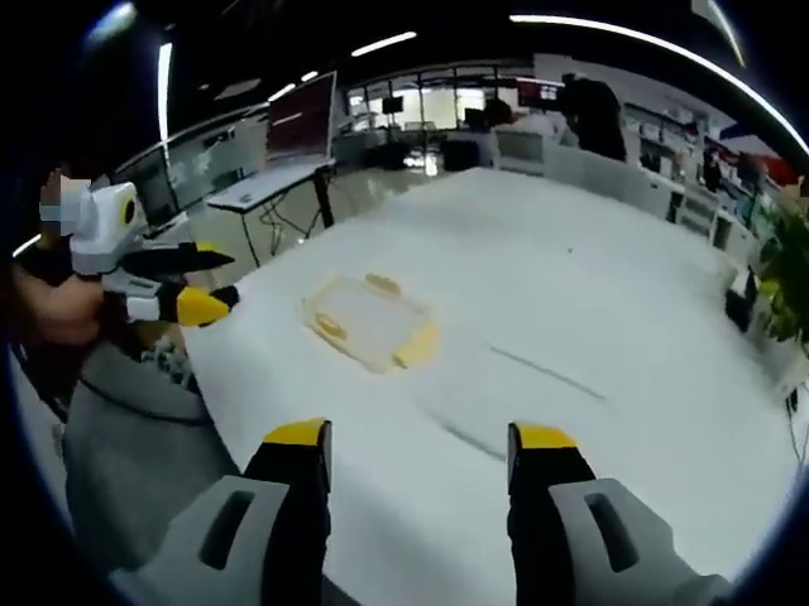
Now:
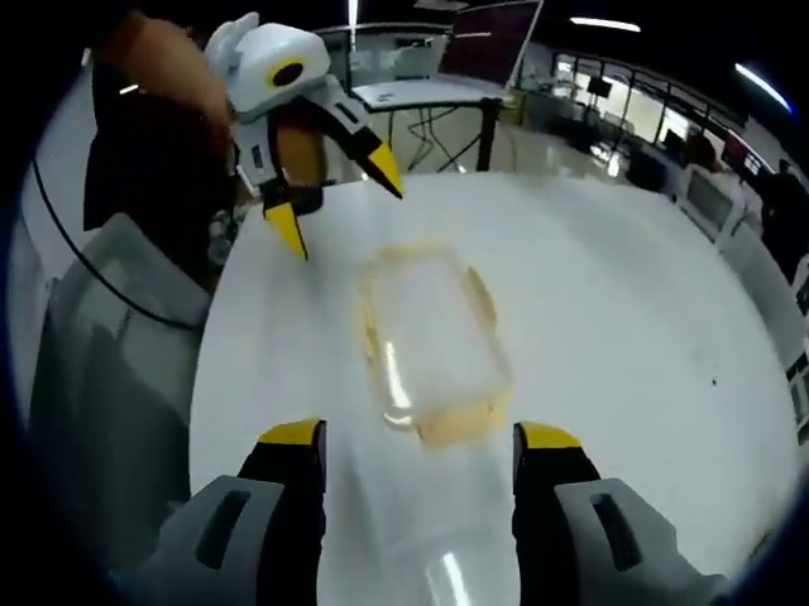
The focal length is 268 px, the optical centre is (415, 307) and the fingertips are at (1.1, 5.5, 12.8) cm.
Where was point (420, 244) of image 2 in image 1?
[323, 286]
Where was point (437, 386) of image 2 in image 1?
[390, 337]
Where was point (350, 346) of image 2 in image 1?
[325, 353]
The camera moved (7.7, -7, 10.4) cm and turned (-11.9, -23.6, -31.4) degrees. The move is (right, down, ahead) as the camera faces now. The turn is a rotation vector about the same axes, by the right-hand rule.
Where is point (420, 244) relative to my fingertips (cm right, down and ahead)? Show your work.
Match in image 1: (323, 286)
Lens distortion: too large to triangulate
Depth ≈ 30.3 cm
Right of the camera ≈ 0.6 cm
Down from the camera ≈ -7.3 cm
From the fingertips = (right, down, depth) - fingertips = (0.6, -7.3, 30.3) - (1.1, 5.5, 12.8) = (-0.5, -12.8, 17.5) cm
Would closing now pinch that exact spot? no
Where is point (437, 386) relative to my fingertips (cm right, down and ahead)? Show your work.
Match in image 1: (390, 337)
Lens distortion: small
With the camera's turn undone = (390, 337) rotated by (11.9, 23.6, 31.4) degrees = (501, 296)
Parallax in y = 296 - 386 = -90 px
Pixels from centre = 296 - 307 = -11 px
Depth = (focal length × move down - pixels from centre × move ahead) / parallax = (268 × (-7) - (-11) × 10.4) / (-90) = (-1876 - (-114.4)) / (-90) = -1761.6 / (-90) = 19.6 cm
Right of the camera ≈ 1.7 cm
Down from the camera ≈ 6.1 cm
From the fingertips = (right, down, depth) - fingertips = (1.7, 6.1, 19.6) - (1.1, 5.5, 12.8) = (0.6, 0.6, 6.8) cm
Would closing now pinch that exact spot? no
